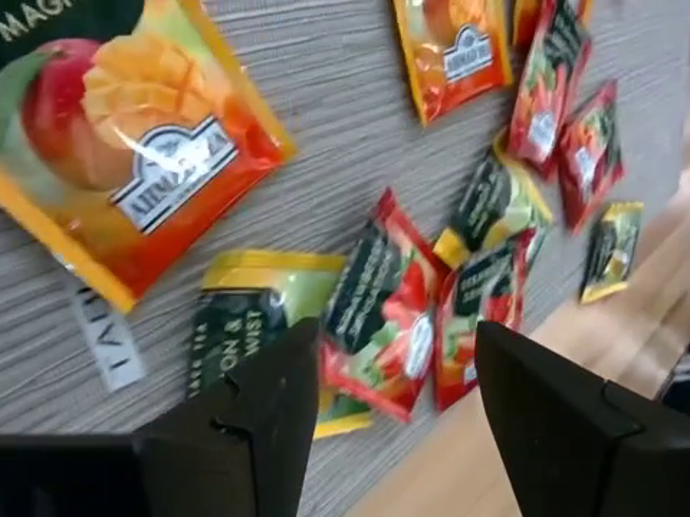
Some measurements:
Prompt: I want the one farther from the camera, the red sachet at (384, 310) or point (63, 365). Answer in a sentence.
Response: The red sachet at (384, 310) is more distant.

Prompt: Can you tell me whether point (334, 477) or point (230, 79) is closer to the camera? Tell me briefly.
Response: Point (230, 79), by the look of it.

Prompt: Say which is nearer to the lens: point (587, 277) or point (216, 407). Answer in a sentence.
Response: That's point (216, 407).

Prompt: camera-to-point (355, 432) minus camera-to-point (48, 427)? Tell me briefly.
Response: 7.1 cm behind.

Prompt: I'd like to know the distance between the red sachet at (384, 310) and point (334, 477). Answer in a sentence.
Response: It comes to 7.1 cm.

Prompt: What distance separates point (216, 407) from point (48, 427)? Tell me briefly.
Response: About 7.6 cm apart.

